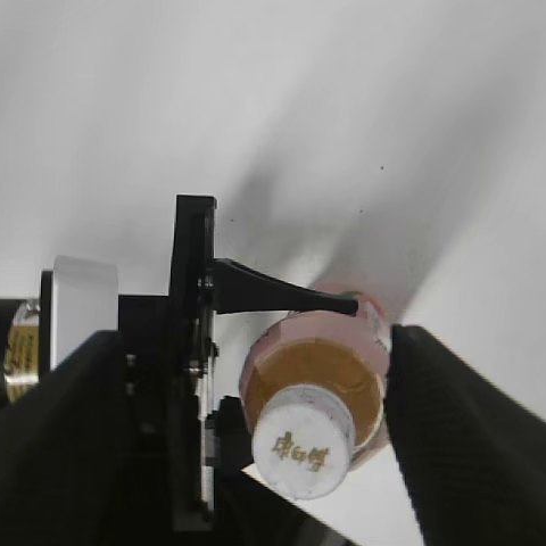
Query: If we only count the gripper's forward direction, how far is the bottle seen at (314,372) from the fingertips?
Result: roughly 2.2 in
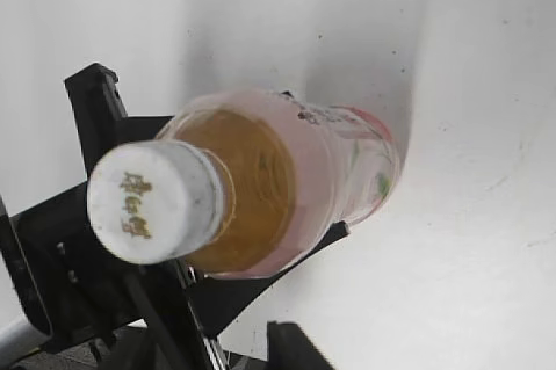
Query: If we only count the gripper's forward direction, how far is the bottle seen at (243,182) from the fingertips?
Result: roughly 1.5 in
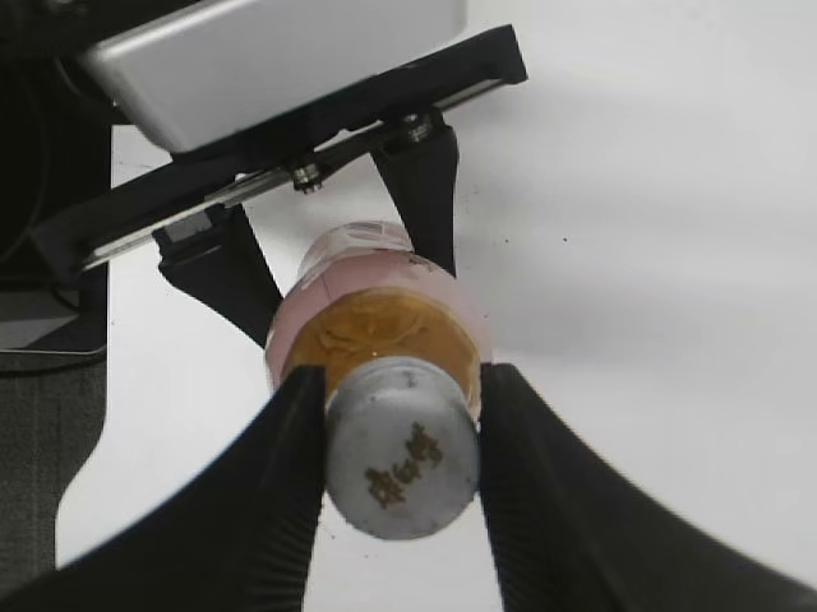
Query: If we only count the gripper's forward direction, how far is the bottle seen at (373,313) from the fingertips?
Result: roughly 0.9 in
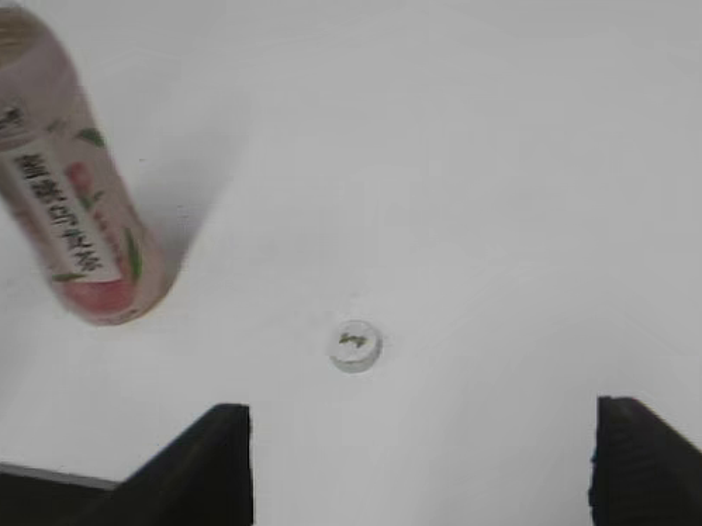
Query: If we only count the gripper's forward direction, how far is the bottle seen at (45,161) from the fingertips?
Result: roughly 9.7 in
